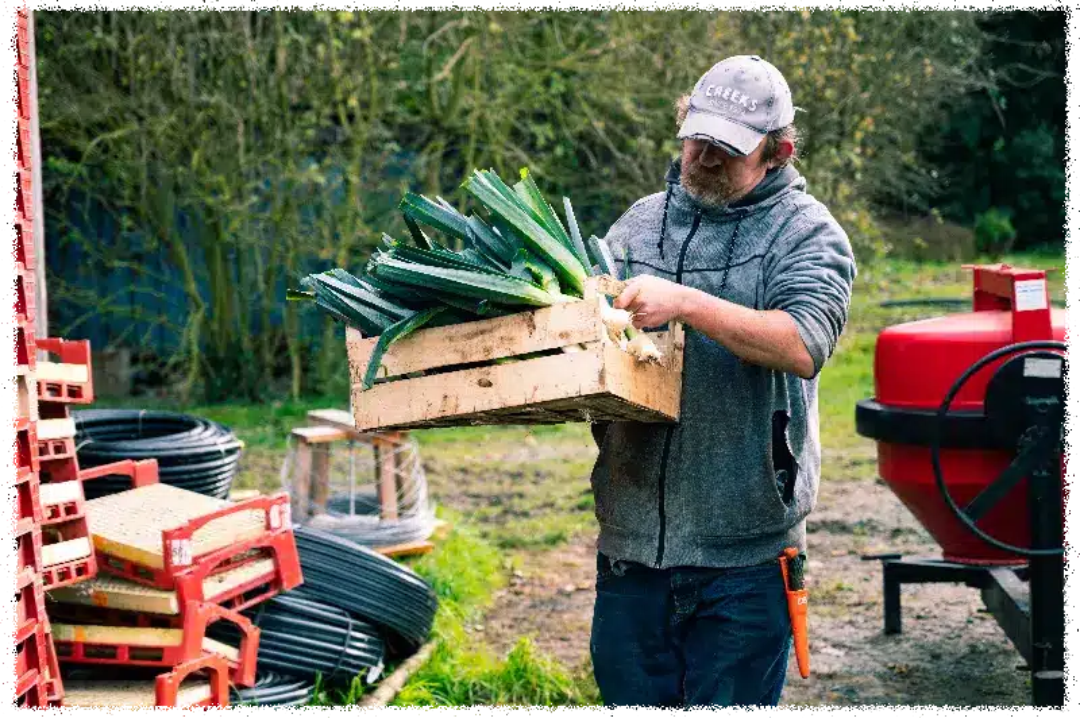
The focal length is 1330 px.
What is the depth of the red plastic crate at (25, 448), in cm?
359.8
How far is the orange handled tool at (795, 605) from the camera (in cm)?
322.7
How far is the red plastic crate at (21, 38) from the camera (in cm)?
342.8
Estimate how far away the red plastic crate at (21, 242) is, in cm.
351.2
